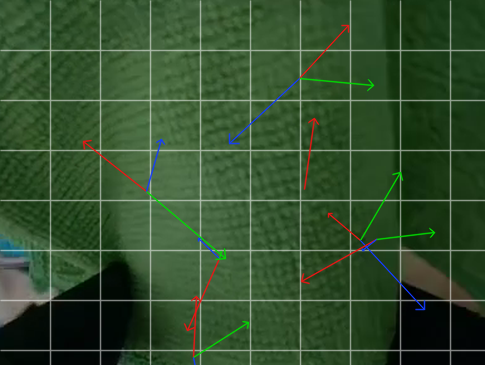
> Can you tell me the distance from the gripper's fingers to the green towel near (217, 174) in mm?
43mm
